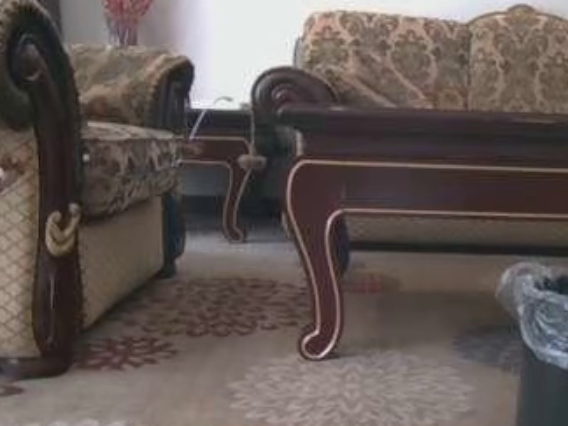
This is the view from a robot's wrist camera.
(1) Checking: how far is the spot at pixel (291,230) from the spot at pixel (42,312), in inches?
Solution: 18.6 inches
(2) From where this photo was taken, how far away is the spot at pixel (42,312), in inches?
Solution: 50.5 inches
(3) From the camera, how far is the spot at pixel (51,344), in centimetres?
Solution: 130.9 centimetres
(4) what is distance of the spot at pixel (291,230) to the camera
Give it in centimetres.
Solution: 137.9 centimetres
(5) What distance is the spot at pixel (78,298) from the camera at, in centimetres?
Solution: 139.3 centimetres
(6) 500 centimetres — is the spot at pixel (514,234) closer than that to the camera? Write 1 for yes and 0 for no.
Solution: 1
